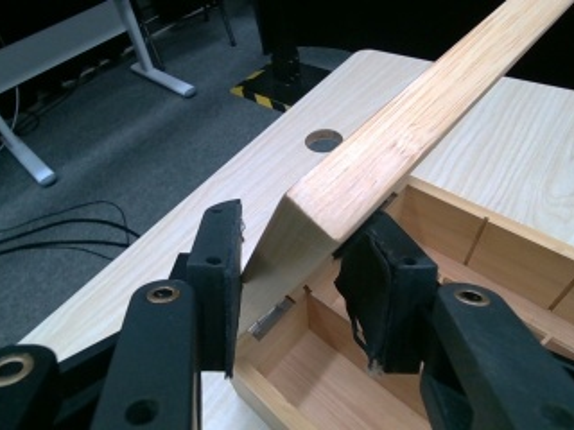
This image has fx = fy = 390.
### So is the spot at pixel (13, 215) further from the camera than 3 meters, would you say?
no

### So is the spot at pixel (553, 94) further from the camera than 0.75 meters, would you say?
no

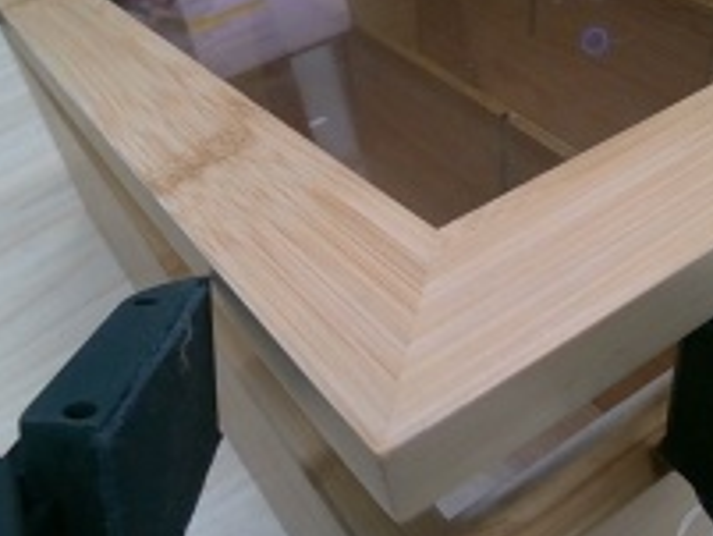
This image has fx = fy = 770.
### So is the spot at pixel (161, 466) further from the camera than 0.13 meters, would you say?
no

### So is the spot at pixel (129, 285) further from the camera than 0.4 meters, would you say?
no

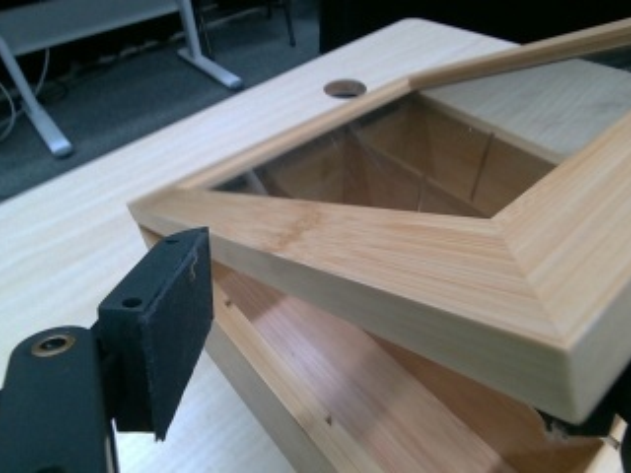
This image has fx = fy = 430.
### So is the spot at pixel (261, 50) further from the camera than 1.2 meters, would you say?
yes

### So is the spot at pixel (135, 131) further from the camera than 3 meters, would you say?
no

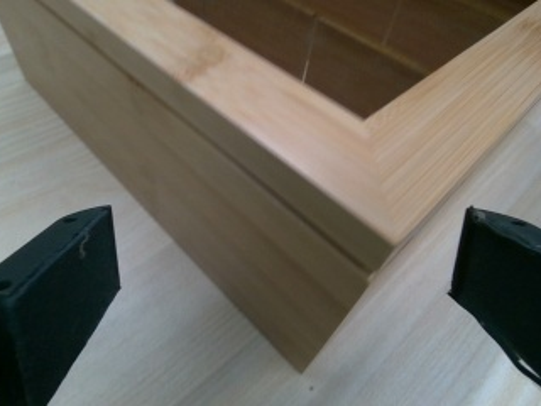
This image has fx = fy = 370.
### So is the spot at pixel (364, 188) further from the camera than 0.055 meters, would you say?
yes

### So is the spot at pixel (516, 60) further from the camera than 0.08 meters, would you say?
yes

